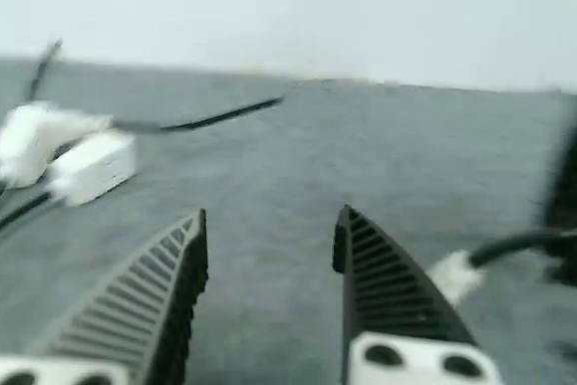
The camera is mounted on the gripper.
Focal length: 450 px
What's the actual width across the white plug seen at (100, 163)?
around 3.5 cm

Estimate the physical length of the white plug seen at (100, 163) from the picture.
around 5.9 cm

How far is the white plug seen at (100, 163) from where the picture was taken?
around 28.1 cm

